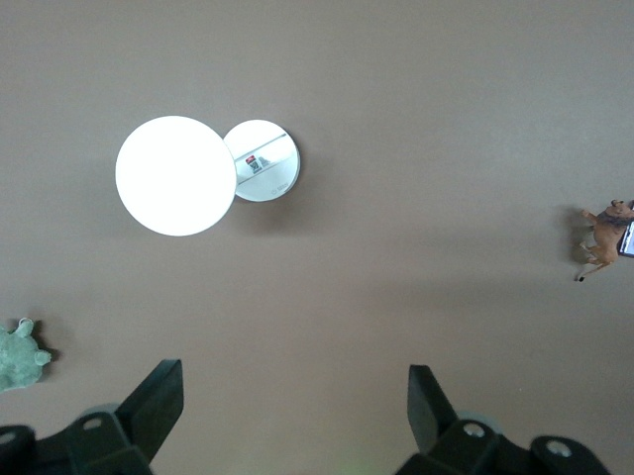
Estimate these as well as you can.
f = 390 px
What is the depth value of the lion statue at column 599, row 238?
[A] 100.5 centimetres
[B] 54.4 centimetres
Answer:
B
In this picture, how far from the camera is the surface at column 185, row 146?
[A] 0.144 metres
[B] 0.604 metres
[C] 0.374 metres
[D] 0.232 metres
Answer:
C
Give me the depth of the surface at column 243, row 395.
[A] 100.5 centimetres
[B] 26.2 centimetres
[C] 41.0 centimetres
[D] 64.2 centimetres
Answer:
D
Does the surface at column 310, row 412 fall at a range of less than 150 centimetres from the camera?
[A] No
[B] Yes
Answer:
B
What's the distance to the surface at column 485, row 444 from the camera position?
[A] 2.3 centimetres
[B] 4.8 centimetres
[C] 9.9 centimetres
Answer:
C
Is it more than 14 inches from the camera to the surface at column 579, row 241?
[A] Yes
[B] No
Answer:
A
